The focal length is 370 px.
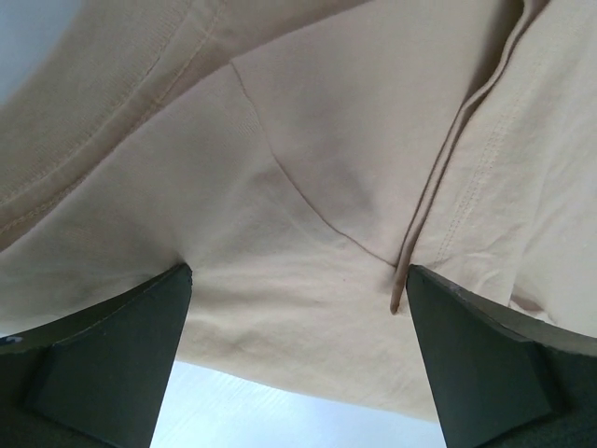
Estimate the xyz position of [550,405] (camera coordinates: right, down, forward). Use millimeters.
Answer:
(44, 31, 63)

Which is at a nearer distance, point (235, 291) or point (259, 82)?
point (259, 82)

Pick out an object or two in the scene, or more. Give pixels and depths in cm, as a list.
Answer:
- creased tan t-shirt (308, 140): 13.8 cm
- table (279, 416): 22.2 cm

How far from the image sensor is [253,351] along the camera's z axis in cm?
18.4

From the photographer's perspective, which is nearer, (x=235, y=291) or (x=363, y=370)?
(x=235, y=291)

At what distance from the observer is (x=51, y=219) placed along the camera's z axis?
119 mm

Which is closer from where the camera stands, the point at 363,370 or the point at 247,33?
the point at 247,33

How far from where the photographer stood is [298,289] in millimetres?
172

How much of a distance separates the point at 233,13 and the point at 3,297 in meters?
0.12

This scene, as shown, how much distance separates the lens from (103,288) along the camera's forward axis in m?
0.14

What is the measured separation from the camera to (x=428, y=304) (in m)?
0.12

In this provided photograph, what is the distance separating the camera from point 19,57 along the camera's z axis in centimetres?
9.6

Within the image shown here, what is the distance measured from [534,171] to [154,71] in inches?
6.81

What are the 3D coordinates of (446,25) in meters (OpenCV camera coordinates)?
(0.053, -0.075, 0.132)

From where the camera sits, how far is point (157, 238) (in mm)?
136

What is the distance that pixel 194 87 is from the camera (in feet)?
0.38

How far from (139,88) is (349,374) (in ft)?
0.61

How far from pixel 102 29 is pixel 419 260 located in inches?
6.20
